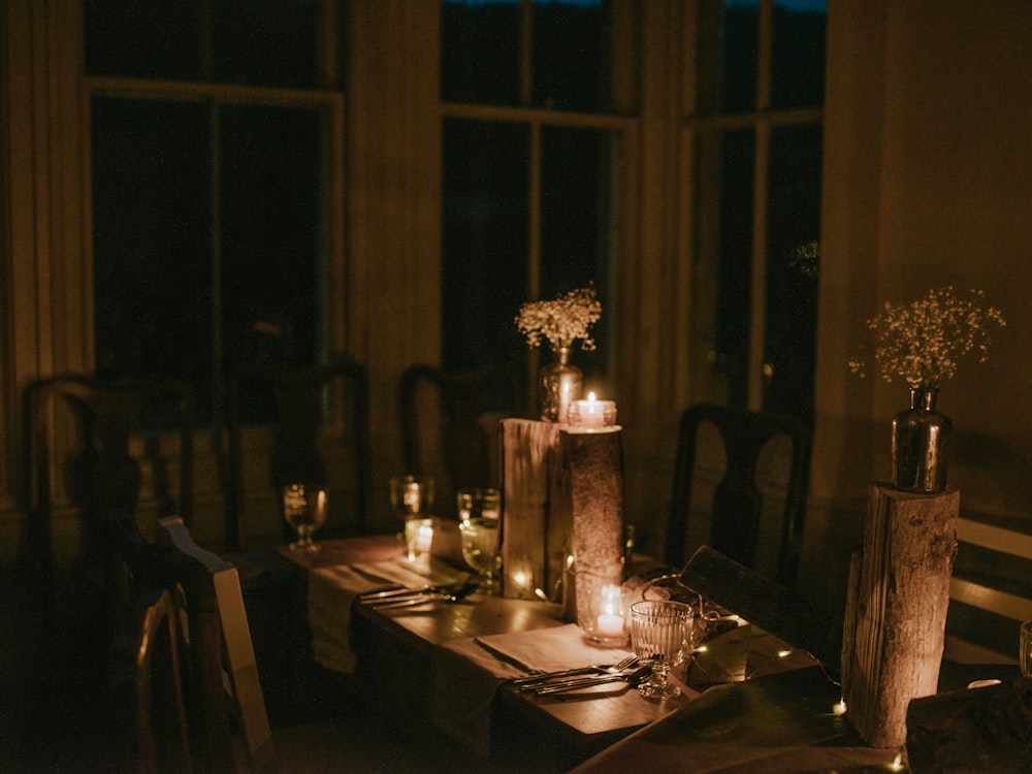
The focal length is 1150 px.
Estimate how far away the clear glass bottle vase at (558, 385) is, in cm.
246.9
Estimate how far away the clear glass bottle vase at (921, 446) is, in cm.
170.0
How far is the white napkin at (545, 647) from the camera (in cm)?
203.7
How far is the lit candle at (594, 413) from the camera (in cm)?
229.3
